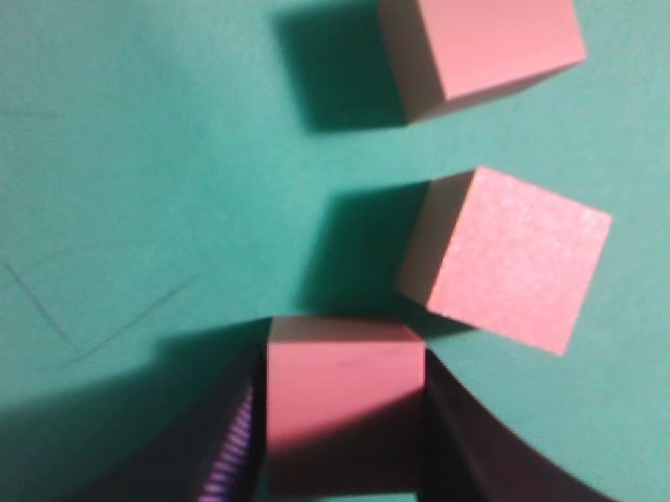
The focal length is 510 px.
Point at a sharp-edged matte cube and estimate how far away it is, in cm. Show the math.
Location: (504, 251)
Edges: (415, 224), (588, 286)
Span in pixels = √((588 - 415)² + (286 - 224)²) = 184 px
Actual span ≈ 4.1 cm
Depth = focal length × actual span / span in pixels = 510 × 4.1 / 184 = 11.4 cm
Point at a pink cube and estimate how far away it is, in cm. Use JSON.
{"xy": [459, 52], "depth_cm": 10.2}
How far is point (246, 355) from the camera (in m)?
0.109
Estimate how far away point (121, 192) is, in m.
0.123
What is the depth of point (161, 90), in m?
0.124
